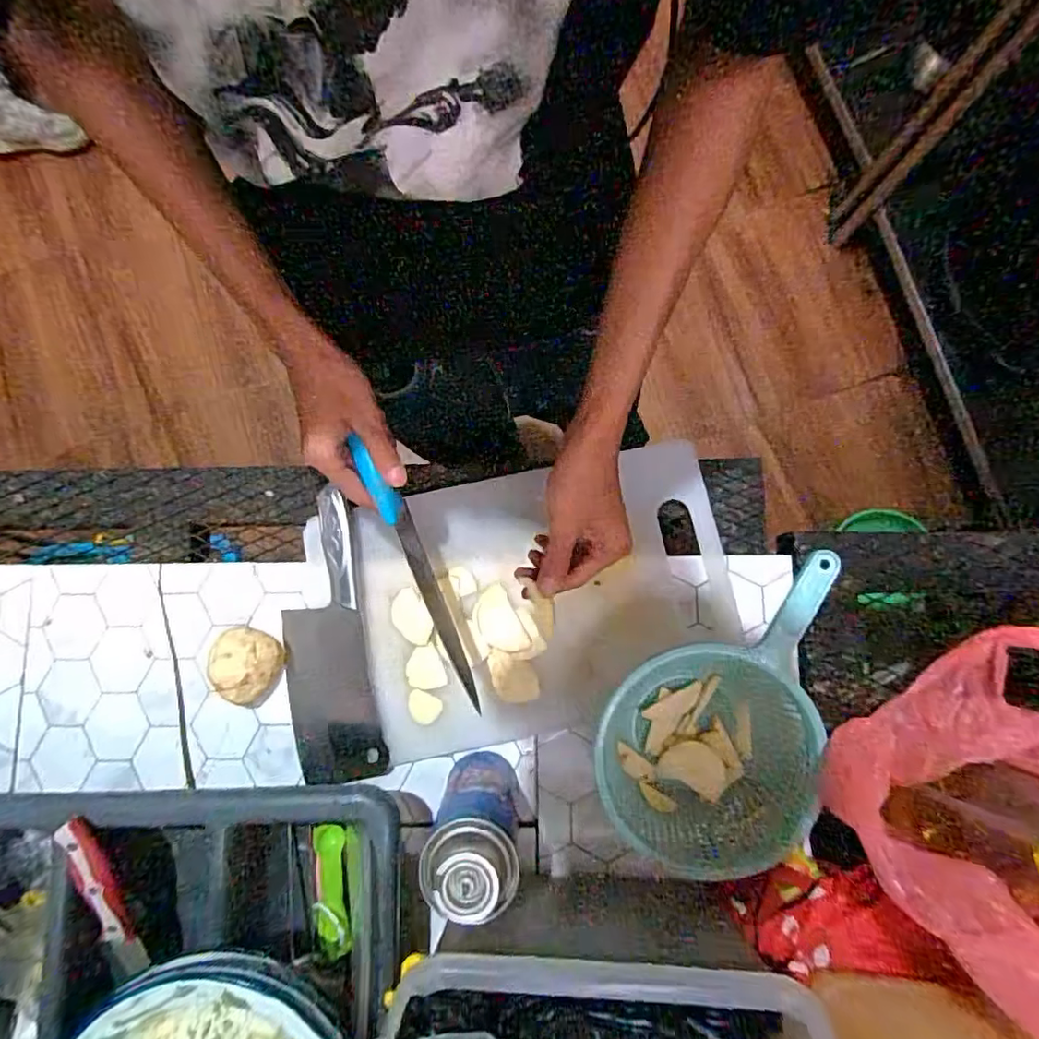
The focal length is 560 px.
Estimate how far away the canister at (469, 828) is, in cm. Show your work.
Edges: (471, 752), (471, 926)
Actual size parallel to the image plane ≈ 13.6 cm
Size in pixels = 926 − 752 = 174 px
Depth = focal length × actual size ÷ size in pixels = 560 × 13.6 ÷ 174 = 43.8 cm
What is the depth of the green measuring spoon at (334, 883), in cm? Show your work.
Edges: (328, 824), (334, 959)
Actual size parallel to the image plane ≈ 11.7 cm
Size in pixels = √((334 − 328)² + (959 − 824)²) = 135 px
Depth = focal length × actual size ÷ size in pixels = 560 × 11.7 ÷ 135 = 48.5 cm
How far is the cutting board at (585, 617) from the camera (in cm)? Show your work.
Edges: (367, 640), (728, 563)
Actual size parallel to the image plane ≈ 35.4 cm
Size in pixels = √((728 − 367)² + (640 − 563)²) = 369 px
Depth = focal length × actual size ÷ size in pixels = 560 × 35.4 ÷ 369 = 53.7 cm
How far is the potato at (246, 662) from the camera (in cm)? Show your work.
Edges: (245, 625), (245, 707)
Actual size parallel to the image plane ≈ 7.6 cm
Size in pixels = 707 − 625 = 82 px
Depth = focal length × actual size ÷ size in pixels = 560 × 7.6 ÷ 82 = 51.9 cm
